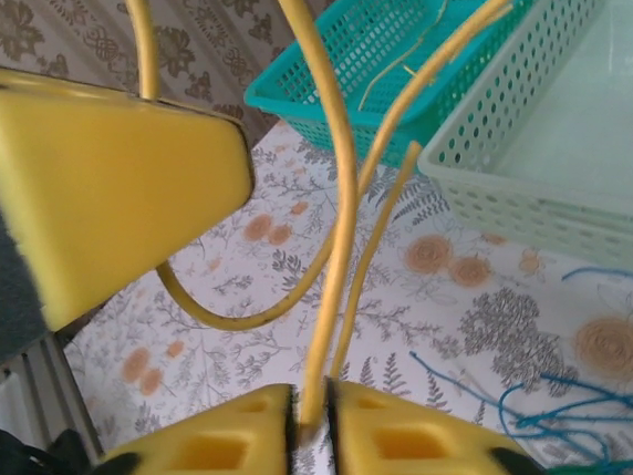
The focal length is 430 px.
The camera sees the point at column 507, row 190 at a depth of 0.27 m.
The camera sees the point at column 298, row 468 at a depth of 0.31 m.
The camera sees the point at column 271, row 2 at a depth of 0.68 m.
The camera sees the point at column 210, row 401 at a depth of 0.38 m.
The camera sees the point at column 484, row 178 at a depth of 0.28 m.
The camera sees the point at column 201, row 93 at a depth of 0.65 m.
